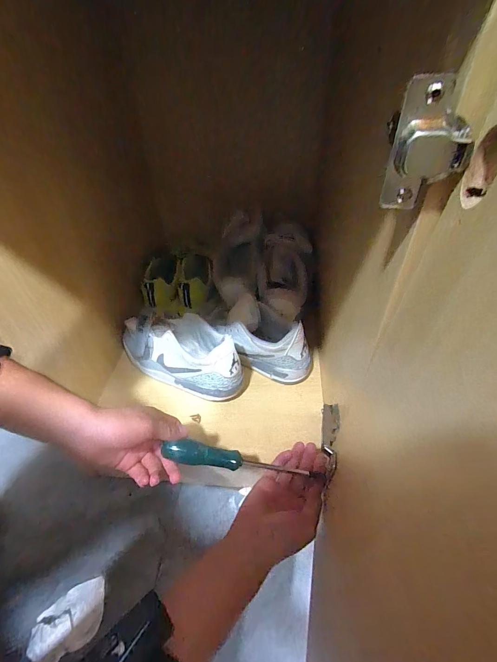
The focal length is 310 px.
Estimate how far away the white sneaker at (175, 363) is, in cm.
54.6
